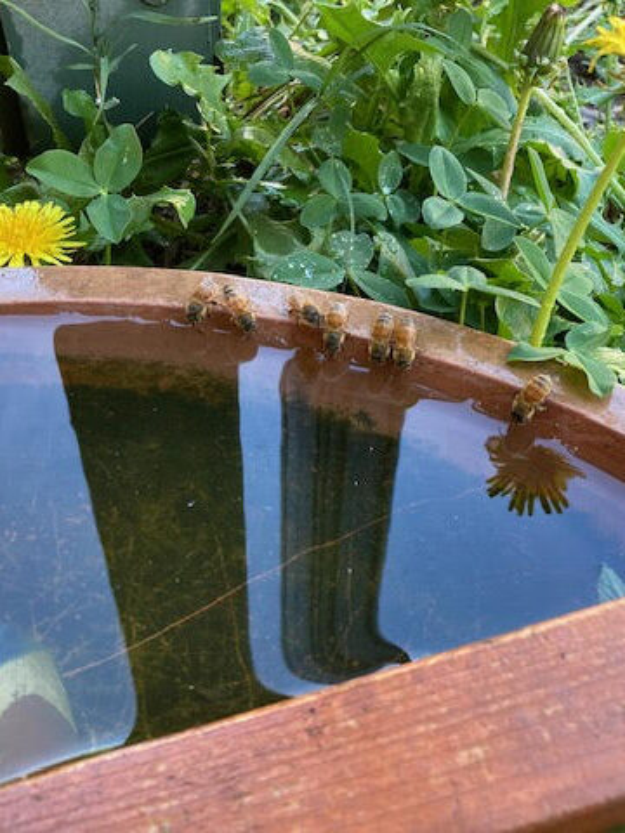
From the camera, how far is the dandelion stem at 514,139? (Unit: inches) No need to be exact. 19
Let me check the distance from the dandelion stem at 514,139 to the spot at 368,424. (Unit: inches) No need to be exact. 5
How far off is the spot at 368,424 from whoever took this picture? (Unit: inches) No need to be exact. 17
